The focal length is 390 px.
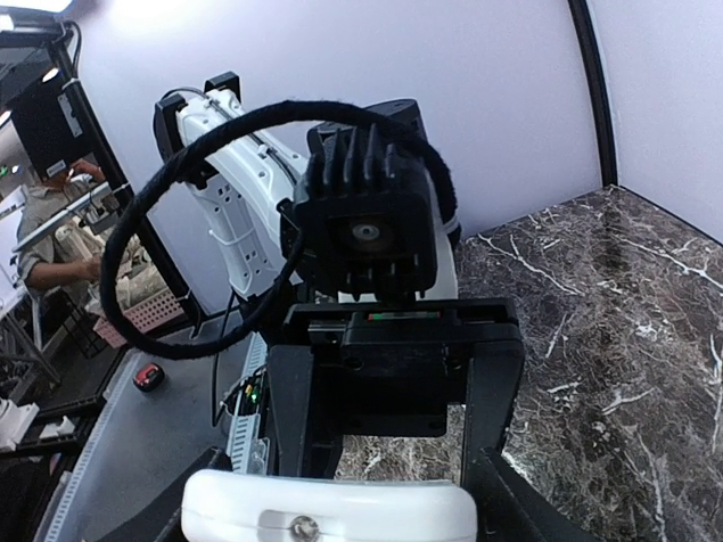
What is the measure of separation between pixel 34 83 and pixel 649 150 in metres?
1.33

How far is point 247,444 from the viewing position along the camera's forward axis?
0.49 metres

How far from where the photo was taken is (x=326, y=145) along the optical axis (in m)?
0.11

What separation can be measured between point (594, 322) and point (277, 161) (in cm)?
44.1

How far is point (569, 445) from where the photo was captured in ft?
1.11

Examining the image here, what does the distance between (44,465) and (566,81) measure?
1.38 m

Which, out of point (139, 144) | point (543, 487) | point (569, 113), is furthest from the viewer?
point (569, 113)

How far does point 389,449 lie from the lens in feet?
1.38

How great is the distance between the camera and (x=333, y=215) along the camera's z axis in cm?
10.7

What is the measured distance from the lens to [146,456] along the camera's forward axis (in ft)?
1.70

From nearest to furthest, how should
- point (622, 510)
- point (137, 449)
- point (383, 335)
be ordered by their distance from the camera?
1. point (383, 335)
2. point (622, 510)
3. point (137, 449)

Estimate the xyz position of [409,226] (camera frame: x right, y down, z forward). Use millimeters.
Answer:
(13, -13, 108)

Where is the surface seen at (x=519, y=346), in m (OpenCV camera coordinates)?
(0.060, 0.028, 0.138)

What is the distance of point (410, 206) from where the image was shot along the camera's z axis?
0.10 meters

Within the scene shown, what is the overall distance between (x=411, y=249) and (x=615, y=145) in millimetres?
866

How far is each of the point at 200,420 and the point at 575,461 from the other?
53.2cm

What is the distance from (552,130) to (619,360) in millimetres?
540

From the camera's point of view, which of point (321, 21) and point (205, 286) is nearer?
point (321, 21)

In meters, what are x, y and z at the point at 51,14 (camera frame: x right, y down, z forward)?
(-0.578, -0.486, 0.459)

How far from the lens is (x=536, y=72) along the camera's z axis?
0.68m

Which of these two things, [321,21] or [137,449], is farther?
[321,21]

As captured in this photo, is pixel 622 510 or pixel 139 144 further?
pixel 139 144

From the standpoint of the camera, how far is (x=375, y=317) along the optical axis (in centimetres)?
16.2
